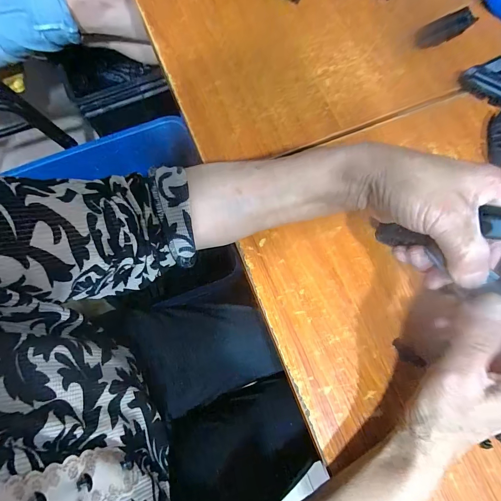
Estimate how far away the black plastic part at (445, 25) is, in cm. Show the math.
Endpoints: (414, 44), (474, 14)
Real size: about 7.9 cm
Size in the image = sqrt((474 - 414)^2 + (44 - 14)^2) = 67 px
Focal length: about 320 px
Depth = focal length * real size / size in the image = 320 * 7.9 / 67 = 37.7 cm
